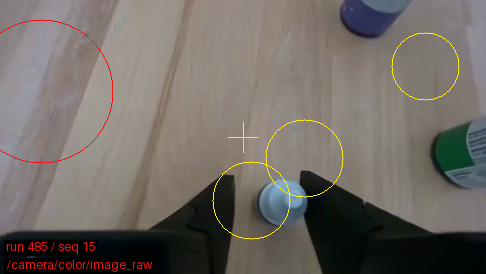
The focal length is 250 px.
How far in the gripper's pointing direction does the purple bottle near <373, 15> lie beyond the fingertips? To be level with the purple bottle near <373, 15>, the gripper must still advance 7 cm.
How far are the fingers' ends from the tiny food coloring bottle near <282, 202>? Distance from the fingertips to the tiny food coloring bottle near <282, 202>: 2 cm.
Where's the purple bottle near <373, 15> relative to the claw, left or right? In the photo, the purple bottle near <373, 15> is found to the right of the gripper.
